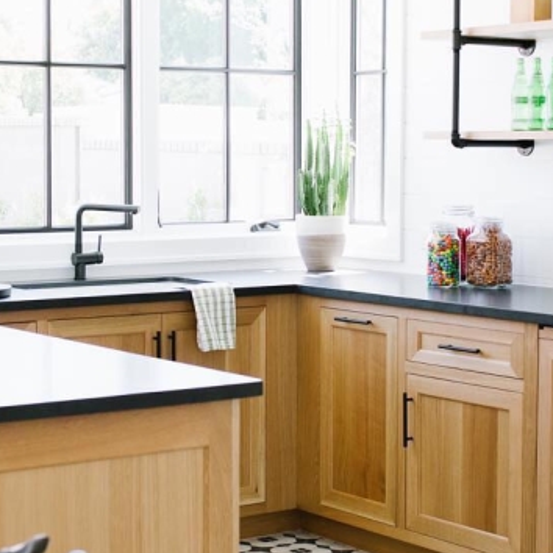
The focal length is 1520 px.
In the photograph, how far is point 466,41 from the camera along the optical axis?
17.0 feet

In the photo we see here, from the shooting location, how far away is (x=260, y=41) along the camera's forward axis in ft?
20.3

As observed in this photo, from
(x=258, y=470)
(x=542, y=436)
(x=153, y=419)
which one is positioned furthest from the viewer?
(x=258, y=470)

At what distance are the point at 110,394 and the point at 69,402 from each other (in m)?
0.09

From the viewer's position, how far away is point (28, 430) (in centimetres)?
275

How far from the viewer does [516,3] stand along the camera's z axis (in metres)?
5.04

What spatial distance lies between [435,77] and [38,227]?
62.5 inches

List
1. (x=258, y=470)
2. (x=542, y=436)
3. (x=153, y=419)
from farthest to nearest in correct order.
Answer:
(x=258, y=470), (x=542, y=436), (x=153, y=419)

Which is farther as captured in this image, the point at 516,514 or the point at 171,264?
the point at 171,264

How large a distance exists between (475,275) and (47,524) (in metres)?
2.72

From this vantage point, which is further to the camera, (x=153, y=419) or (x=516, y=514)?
(x=516, y=514)

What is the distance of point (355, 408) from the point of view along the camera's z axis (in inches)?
205

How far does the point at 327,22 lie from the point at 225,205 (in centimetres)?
87

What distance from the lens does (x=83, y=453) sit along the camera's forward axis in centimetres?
282

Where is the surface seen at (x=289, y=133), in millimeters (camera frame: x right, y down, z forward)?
(55, -596, 6301)

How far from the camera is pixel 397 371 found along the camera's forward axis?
197 inches

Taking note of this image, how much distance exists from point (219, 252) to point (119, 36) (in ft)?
3.03

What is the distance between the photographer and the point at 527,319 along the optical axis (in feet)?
14.8

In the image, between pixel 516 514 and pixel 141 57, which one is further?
pixel 141 57

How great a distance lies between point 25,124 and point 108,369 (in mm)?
2659

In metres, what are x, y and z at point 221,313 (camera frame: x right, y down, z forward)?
(-0.19, 0.12, 5.15)

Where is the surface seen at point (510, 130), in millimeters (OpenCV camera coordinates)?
(807, -505, 5232)

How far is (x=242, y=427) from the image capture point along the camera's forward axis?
5.31m
